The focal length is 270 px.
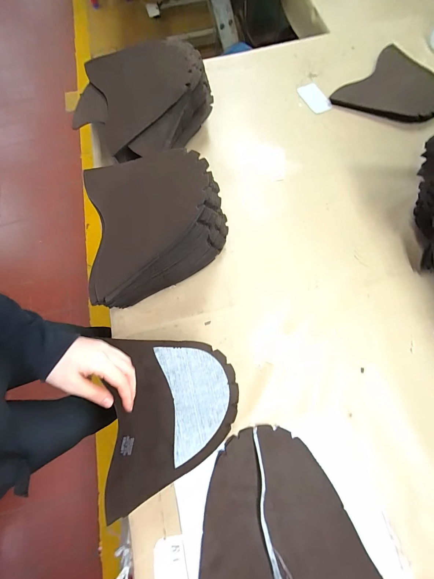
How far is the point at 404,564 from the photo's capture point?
15.07 inches

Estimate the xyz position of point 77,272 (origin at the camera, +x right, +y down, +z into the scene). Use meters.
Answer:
(-0.755, -0.090, 1.475)

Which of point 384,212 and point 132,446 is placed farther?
point 384,212

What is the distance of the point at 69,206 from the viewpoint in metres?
1.464

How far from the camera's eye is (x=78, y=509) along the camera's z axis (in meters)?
1.216

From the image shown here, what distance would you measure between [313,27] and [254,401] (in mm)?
1142

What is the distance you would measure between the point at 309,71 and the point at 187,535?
102.0cm

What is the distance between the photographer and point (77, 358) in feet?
1.055

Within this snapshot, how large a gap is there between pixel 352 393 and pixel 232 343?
0.223m

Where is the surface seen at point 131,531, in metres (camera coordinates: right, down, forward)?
(-0.130, 0.367, 0.414)

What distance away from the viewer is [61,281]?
1461mm

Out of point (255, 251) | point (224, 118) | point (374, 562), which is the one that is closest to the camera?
point (374, 562)

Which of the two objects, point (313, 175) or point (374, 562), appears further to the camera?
point (313, 175)

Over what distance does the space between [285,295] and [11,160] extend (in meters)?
1.939

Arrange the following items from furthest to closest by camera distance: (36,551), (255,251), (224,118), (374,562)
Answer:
(36,551)
(224,118)
(255,251)
(374,562)

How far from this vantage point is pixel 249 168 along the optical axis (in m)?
0.632

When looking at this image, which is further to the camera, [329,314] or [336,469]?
[329,314]

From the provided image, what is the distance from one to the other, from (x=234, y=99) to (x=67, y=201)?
3.846 ft

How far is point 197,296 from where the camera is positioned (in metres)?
0.545

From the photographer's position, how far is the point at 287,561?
388 millimetres

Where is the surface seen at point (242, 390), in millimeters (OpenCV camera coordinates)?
(46, 177, 481)

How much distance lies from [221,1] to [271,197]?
946 mm

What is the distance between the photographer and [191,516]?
16.65 inches
